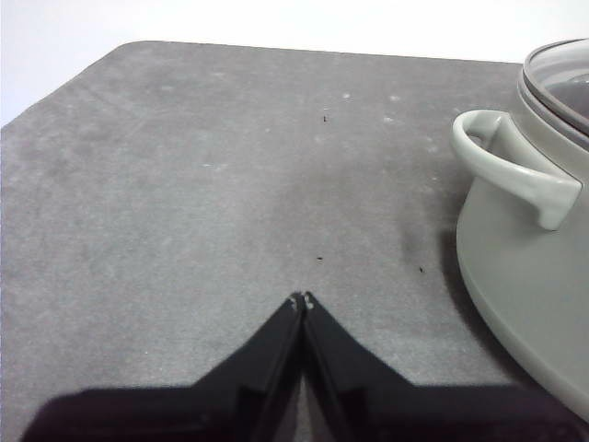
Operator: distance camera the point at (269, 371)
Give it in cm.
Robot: Its depth is about 8.4 centimeters.
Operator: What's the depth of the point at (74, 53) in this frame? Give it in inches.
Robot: Roughly 28.3 inches.
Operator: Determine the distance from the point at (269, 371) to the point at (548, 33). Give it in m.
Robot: 0.830 meters or so.
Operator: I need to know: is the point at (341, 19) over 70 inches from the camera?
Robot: No.
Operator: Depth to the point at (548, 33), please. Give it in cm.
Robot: About 70.7 centimeters.
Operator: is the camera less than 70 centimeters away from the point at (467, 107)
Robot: Yes.
